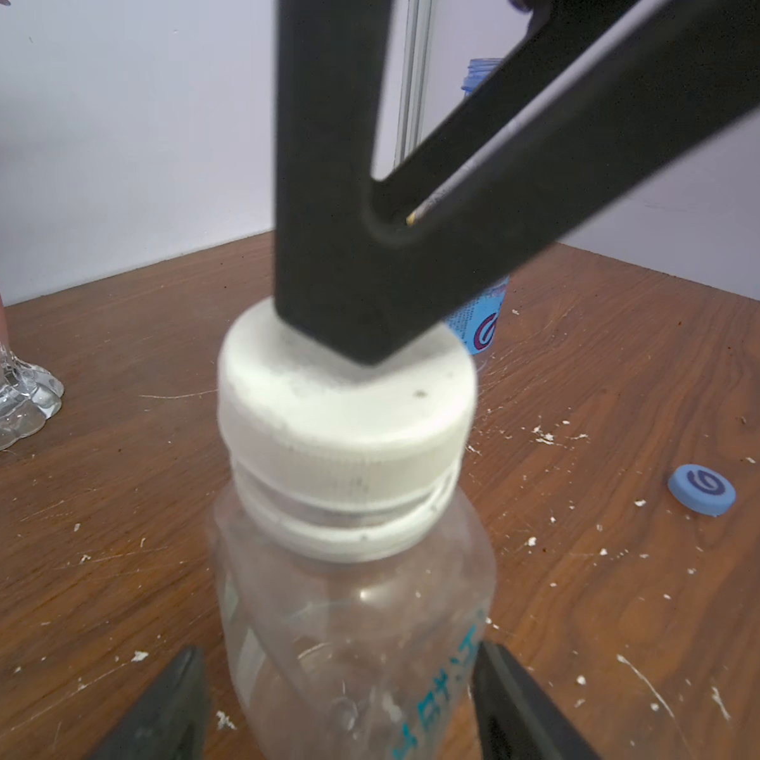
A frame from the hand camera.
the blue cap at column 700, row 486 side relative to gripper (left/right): right
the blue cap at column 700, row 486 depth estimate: 26.5 centimeters
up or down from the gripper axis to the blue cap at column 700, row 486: down
